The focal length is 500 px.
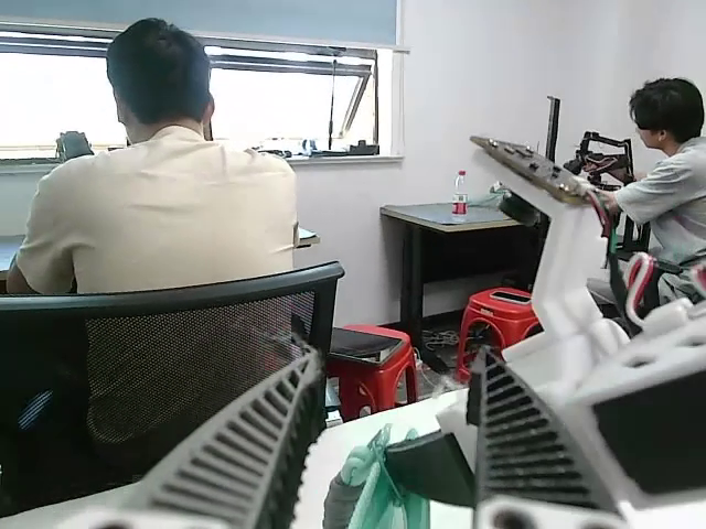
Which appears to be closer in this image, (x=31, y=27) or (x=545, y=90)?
(x=31, y=27)

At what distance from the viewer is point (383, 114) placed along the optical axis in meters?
2.49

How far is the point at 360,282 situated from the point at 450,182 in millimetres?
736

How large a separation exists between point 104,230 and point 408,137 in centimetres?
198.1

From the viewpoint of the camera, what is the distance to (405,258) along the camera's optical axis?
262.2cm

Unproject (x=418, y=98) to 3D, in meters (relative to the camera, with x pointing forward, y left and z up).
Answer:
(2.512, -0.329, 0.857)

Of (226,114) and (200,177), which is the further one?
(226,114)

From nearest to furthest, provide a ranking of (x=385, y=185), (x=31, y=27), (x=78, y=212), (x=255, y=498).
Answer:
(x=255, y=498) → (x=78, y=212) → (x=31, y=27) → (x=385, y=185)

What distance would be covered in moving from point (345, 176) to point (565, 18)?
5.019ft

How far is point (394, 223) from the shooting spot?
2.62 meters

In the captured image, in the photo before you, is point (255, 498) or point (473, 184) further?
point (473, 184)

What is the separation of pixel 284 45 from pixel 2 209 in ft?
4.32

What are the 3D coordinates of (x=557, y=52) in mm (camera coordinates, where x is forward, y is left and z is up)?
(2764, -1128, 1197)

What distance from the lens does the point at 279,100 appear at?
2301 millimetres

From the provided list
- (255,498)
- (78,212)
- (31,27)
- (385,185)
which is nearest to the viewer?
(255,498)

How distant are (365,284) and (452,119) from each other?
3.215 ft

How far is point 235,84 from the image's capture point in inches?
86.64

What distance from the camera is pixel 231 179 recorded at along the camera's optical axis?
873 mm

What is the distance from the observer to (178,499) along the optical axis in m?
0.09

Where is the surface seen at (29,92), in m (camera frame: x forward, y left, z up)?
(1.892, 1.230, 0.672)

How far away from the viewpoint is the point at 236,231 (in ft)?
2.84

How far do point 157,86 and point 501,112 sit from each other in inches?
87.24

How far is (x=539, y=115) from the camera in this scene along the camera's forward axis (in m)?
2.81
